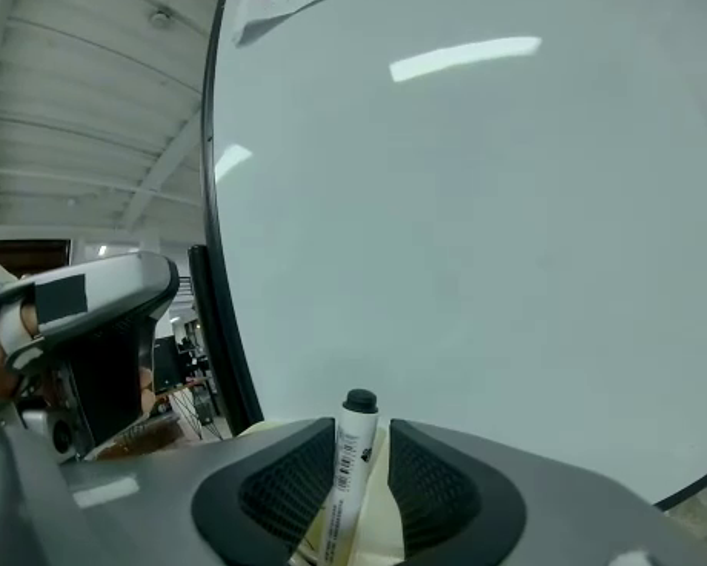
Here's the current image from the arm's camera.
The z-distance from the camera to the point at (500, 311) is 11 centimetres.
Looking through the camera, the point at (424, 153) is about 13 centimetres away.
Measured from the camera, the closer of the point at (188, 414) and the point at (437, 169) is the point at (437, 169).
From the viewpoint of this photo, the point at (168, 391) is 164 centimetres away.
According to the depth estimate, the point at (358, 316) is 14 centimetres from the camera.
